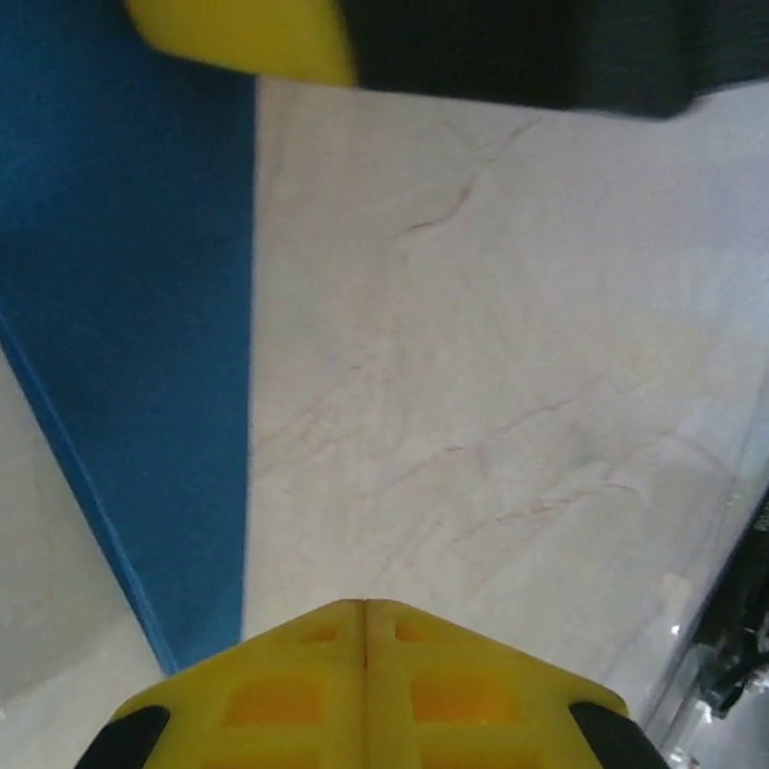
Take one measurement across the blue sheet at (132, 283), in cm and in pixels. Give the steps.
Real span ≈ 4.0 cm
Endpoints: (1, 341), (249, 232)
Apparent span = √((249 - 1)² + (341 - 232)²) = 271 px
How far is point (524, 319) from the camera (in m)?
0.163
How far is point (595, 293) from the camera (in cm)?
18.7
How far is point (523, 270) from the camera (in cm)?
15.9
